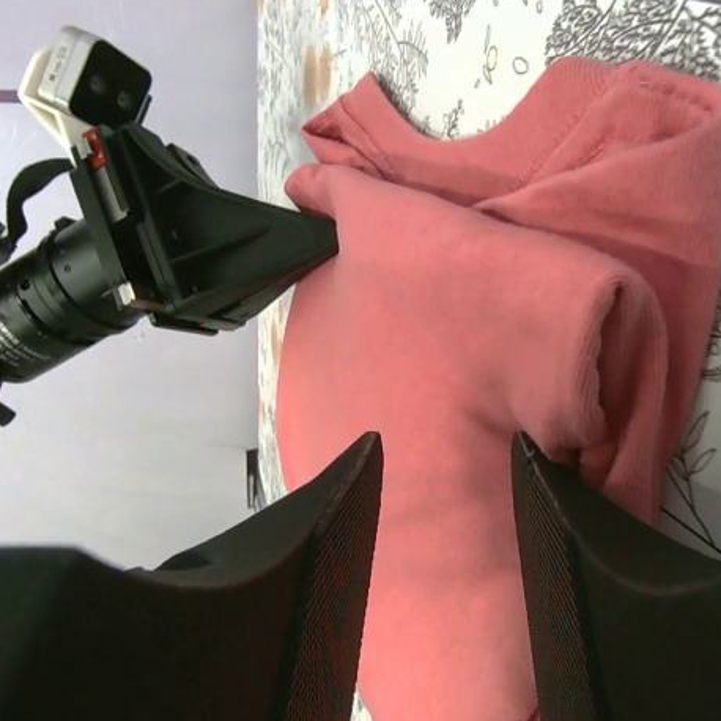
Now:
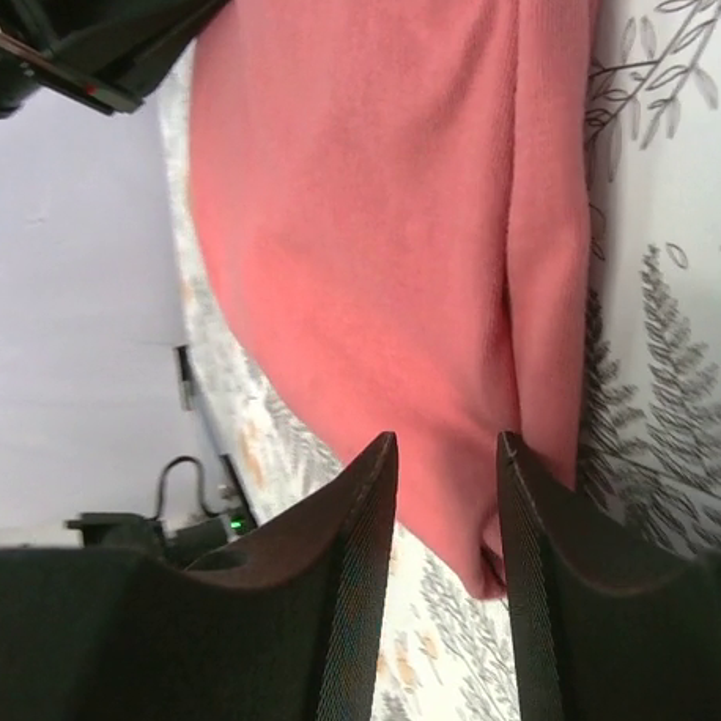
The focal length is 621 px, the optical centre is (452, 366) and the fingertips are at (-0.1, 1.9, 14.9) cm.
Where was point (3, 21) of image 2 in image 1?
[139, 286]
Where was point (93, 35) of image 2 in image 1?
[211, 295]
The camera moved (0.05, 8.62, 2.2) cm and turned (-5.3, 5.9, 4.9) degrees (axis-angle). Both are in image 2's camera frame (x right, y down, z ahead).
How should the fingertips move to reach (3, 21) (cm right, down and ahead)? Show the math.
Same point in image 1: (139, 286)
Lens distortion: small
Corrected for the turn = (139, 286) rotated by (5.3, -5.9, -4.9) degrees = (40, 252)
Shift in y = 252 − 21 = 231 px
Pixels from centre = 252 − 366 = -114 px
Depth = (focal length × move down − pixels from centre × move ahead) / shift = (621 × 8.62 − (-114) × 2.2) / 231 = (5353.02 − (-250.8)) / 231 = 5603.82 / 231 = 24.3 cm
Right of the camera ≈ -17.8 cm
Down from the camera ≈ -13.7 cm
Offset = (right, down, depth) − fingertips = (-17.8, -13.7, 24.3) − (-0.1, 1.9, 14.9) = (-17.7, -15.6, 9.4) cm
If I closed now, would that point be between the fingertips? no
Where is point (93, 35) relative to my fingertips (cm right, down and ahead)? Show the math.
Same point in image 1: (211, 295)
Lens distortion: small
Corrected for the turn = (211, 295) rotated by (5.3, -5.9, -4.9) degrees = (122, 256)
Shift in y = 256 − 35 = 221 px
Pixels from centre = 256 − 366 = -110 px
Depth = (focal length × move down − pixels from centre × move ahead) / shift = (621 × 8.62 − (-110) × 2.2) / 221 = (5353.02 − (-242)) / 221 = 5595.02 / 221 = 25.3 cm
Right of the camera ≈ -14.9 cm
Down from the camera ≈ -13.7 cm
Offset = (right, down, depth) − fingertips = (-14.9, -13.7, 25.3) − (-0.1, 1.9, 14.9) = (-14.8, -15.6, 10.4) cm
If I closed now, would that point be between the fingertips? no
